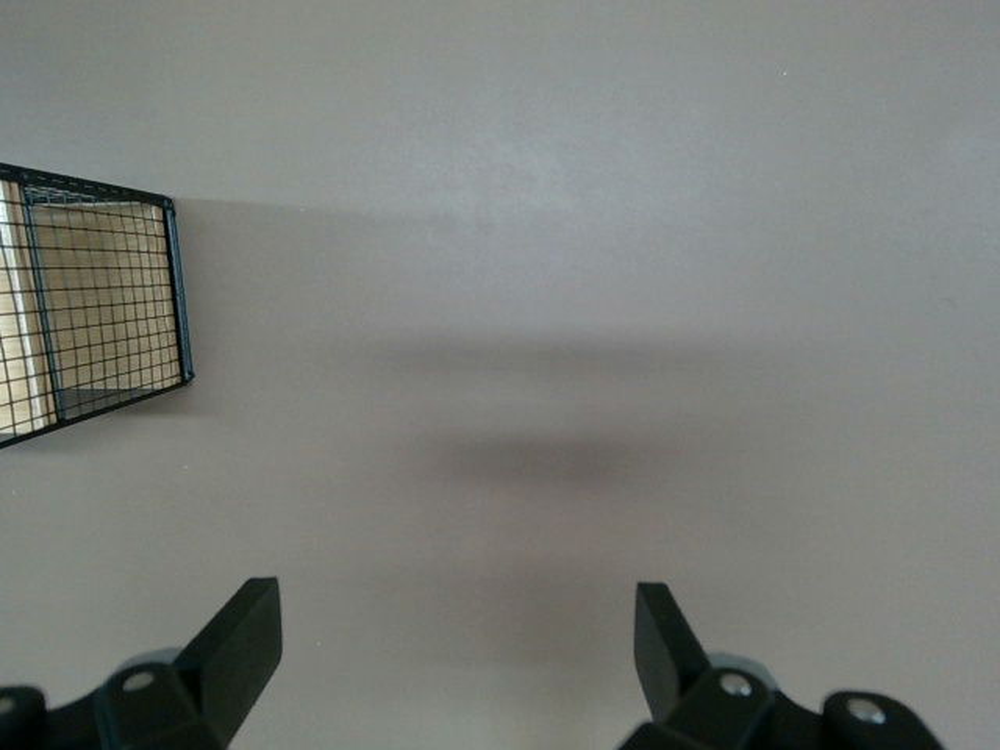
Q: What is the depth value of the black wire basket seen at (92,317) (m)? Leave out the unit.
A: 0.502
